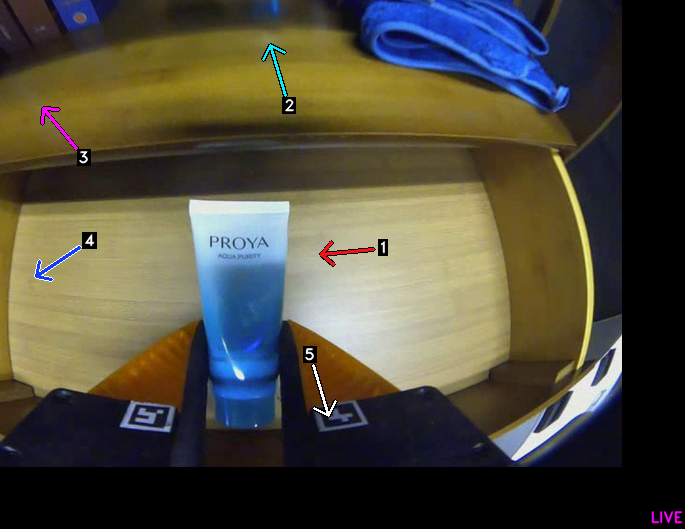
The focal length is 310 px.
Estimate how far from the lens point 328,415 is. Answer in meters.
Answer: 0.07m, roughly.
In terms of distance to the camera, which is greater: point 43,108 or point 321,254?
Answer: Farther: point 321,254
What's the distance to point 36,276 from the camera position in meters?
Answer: Approximately 0.19m.
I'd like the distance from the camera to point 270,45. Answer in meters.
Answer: Roughly 0.16m.
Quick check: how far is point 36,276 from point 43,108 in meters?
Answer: Roughly 0.17m.
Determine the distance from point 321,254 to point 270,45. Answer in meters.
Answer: I'd say 0.17m.
